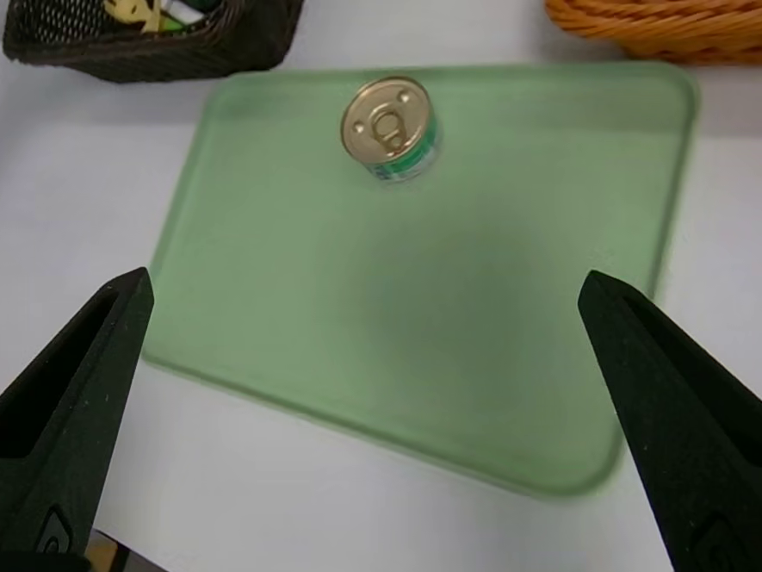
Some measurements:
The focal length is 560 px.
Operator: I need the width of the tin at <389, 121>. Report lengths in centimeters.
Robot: 6.3 centimeters.
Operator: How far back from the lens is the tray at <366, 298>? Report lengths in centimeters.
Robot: 39.9 centimeters.
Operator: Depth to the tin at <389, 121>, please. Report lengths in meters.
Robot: 0.378 meters.
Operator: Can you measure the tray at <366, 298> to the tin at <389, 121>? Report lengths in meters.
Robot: 0.121 meters.
